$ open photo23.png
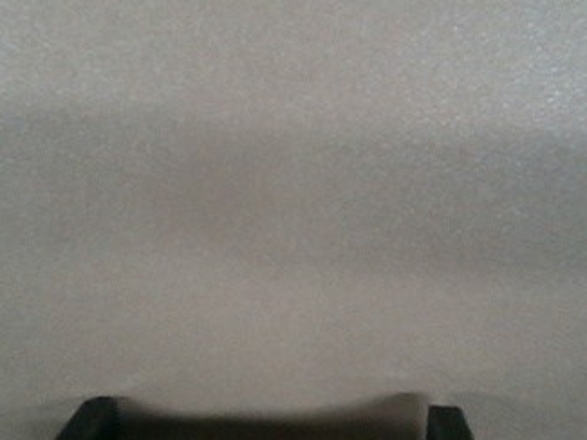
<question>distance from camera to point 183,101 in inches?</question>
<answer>About 5.6 inches</answer>
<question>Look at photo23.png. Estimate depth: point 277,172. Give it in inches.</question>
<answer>About 5.7 inches</answer>
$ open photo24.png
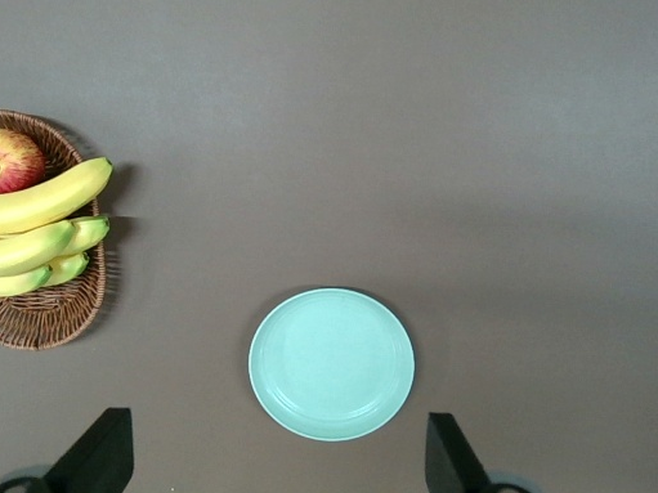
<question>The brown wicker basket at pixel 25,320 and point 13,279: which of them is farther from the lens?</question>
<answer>The brown wicker basket at pixel 25,320</answer>
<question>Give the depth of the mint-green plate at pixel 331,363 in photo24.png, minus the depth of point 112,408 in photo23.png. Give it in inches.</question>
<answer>18.4 inches</answer>
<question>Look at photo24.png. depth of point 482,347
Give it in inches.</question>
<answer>About 24.4 inches</answer>
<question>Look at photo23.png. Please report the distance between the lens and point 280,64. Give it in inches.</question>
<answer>About 5.6 inches</answer>
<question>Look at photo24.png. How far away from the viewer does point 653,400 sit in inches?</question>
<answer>About 24.9 inches</answer>
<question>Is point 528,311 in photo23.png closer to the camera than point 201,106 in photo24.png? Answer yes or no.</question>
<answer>Yes</answer>
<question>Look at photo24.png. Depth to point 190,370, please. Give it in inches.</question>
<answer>About 24.8 inches</answer>
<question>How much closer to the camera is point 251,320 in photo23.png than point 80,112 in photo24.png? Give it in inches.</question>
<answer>16.3 inches</answer>
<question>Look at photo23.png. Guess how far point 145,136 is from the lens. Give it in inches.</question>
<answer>About 5.6 inches</answer>
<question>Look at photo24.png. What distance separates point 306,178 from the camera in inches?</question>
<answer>About 22.8 inches</answer>
